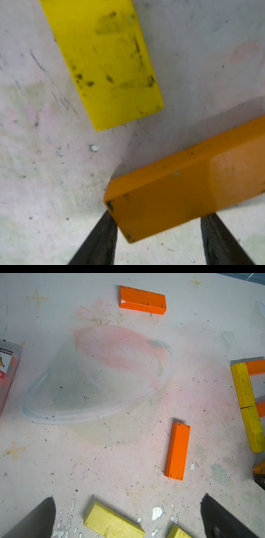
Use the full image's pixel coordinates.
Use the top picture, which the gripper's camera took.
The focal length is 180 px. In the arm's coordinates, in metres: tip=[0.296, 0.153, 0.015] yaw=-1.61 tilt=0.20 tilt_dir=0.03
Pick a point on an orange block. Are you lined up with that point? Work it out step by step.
Orange block: at (200, 179)
Spot straight below the gripper: (155, 214)
Gap right in the image ~ 0.019 m
Gap up in the image ~ 0.030 m
Image right, in the arm's axes = (cos(yaw), sin(yaw)) = (cos(-1.61), sin(-1.61)) = (-0.039, -0.999)
Image up, in the arm's axes = (-sin(yaw), cos(yaw)) = (0.999, -0.039)
Move = gap right * image right + gap up * image up = 0.019 * (-0.039, -0.999) + 0.030 * (0.999, -0.039) = (0.029, -0.020) m
Goal = tip + move = (0.296, 0.153) + (0.029, -0.020) = (0.325, 0.133) m
Length of the move = sqrt(0.029**2 + (-0.020)**2) = 0.035 m
Lined up (within 0.02 m)? 0.035 >= 0.02, so no
